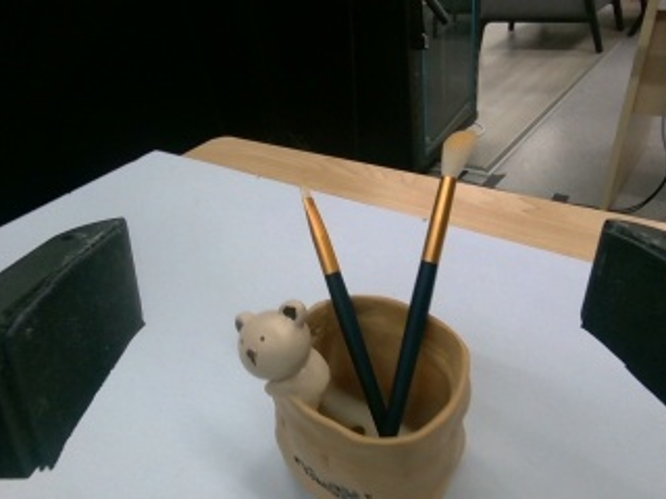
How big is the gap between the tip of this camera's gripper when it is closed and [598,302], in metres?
0.05

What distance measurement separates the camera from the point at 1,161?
94.9 cm

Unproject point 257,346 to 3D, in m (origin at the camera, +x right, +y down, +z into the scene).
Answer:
(-0.026, 0.033, 0.157)

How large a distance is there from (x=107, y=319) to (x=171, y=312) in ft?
0.87

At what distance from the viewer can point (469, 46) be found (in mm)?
1843

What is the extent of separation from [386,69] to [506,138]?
0.84 metres

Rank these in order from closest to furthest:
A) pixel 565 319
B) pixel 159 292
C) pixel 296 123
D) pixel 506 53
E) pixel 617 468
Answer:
pixel 617 468 < pixel 565 319 < pixel 159 292 < pixel 296 123 < pixel 506 53

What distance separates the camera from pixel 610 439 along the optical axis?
210 millimetres

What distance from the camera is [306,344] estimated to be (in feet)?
0.53

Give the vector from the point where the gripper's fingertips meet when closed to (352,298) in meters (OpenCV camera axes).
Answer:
(-0.001, 0.015, 0.090)

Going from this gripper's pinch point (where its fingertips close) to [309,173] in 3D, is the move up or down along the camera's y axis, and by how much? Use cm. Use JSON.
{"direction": "up", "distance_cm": 9.3}

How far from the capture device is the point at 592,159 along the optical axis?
1752 mm

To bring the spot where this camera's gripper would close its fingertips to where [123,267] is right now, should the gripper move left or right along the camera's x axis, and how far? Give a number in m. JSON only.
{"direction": "left", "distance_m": 0.049}

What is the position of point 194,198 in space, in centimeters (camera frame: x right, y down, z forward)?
(-14.4, -5.3, 47.0)

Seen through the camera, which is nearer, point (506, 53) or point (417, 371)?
point (417, 371)

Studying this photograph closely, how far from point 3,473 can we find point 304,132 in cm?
161.1

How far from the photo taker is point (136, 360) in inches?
11.69

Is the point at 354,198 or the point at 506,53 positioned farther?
the point at 506,53

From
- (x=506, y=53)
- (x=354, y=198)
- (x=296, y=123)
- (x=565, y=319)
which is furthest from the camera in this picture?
(x=506, y=53)

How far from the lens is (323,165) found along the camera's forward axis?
1.733 ft

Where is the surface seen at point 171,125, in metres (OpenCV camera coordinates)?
(-0.467, -0.359, 1.310)

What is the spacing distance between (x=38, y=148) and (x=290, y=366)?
3.590 ft

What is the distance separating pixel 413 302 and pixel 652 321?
0.11 m

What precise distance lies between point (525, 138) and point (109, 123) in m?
1.66

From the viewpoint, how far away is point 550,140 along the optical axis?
1923mm

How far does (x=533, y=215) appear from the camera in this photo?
0.40m

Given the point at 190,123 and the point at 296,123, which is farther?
the point at 296,123
